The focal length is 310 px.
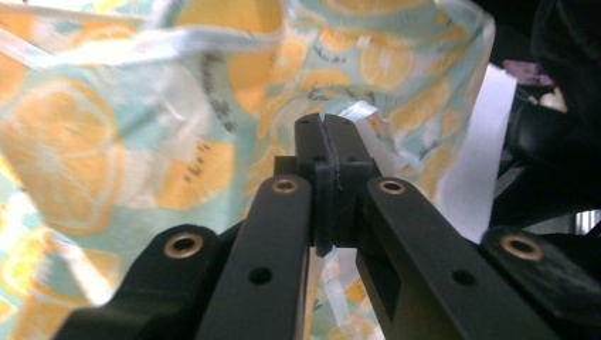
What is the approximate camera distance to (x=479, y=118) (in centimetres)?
38.2

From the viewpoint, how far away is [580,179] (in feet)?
1.115

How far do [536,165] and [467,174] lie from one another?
0.319 ft

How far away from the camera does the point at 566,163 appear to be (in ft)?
1.128

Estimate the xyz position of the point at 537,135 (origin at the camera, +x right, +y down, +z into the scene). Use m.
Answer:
(0.278, -0.041, 0.357)

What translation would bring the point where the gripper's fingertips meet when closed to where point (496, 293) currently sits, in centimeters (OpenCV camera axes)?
(2.4, 2.3, -6.3)

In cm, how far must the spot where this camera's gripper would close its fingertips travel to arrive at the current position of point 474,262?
6.5

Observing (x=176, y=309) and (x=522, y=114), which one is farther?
(x=522, y=114)

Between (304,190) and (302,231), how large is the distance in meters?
0.015

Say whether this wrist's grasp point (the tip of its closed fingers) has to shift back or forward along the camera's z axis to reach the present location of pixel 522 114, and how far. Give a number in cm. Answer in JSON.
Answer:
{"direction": "forward", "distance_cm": 26.8}

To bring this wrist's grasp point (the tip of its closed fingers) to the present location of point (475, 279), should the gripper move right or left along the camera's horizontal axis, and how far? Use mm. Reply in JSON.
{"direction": "right", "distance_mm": 23}

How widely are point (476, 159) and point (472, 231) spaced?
93 mm

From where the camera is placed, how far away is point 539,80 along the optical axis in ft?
2.525

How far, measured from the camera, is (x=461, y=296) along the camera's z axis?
4.5 centimetres

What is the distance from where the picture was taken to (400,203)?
70 mm

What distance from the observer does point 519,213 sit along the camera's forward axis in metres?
0.389

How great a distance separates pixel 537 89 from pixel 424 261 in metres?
0.944

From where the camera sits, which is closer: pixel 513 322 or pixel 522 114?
pixel 513 322

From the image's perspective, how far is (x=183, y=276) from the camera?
50mm

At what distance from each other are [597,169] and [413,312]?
406mm

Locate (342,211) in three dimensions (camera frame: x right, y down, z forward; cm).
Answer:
(1.2, 1.1, 8.5)

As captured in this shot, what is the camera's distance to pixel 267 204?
69mm

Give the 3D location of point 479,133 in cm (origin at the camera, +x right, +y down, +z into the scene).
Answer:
(21.6, -4.4, 36.9)
